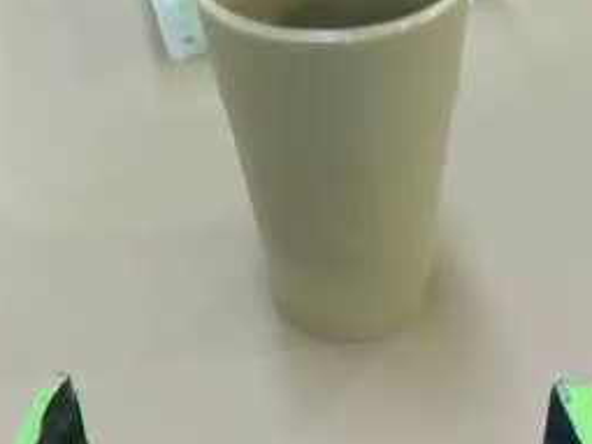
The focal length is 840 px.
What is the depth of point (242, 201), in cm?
40.0
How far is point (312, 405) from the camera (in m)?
0.32
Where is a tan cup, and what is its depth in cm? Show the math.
Pixel: (335, 149)
Edges: (228, 120), (451, 120)
Size in pixels = 451 - 228 = 223 px
Physical size ≈ 7.2 cm
Distance = focal length × physical size / size in pixels = 840 × 7.2 / 223 = 27.1 cm
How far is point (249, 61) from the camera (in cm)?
23.9
